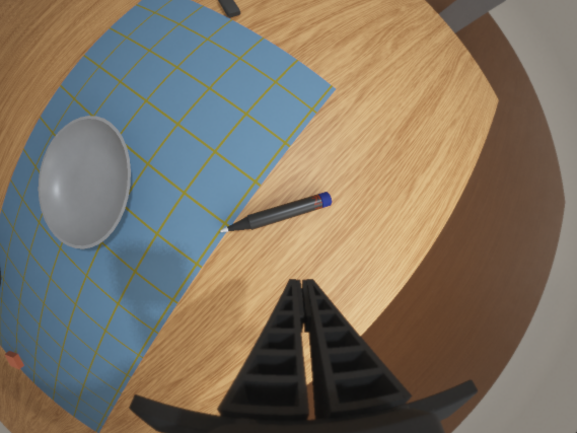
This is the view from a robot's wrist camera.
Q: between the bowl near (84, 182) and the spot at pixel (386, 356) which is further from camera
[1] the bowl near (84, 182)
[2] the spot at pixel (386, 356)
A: [2]
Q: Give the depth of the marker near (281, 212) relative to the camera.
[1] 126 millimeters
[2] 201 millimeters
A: [2]
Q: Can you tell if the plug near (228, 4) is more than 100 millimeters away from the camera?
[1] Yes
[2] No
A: [1]
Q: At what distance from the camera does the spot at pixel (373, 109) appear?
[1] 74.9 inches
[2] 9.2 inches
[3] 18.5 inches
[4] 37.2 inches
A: [2]
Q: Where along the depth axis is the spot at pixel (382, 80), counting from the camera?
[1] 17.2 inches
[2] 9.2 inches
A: [2]
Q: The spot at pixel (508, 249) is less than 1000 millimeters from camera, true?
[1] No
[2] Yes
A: [1]
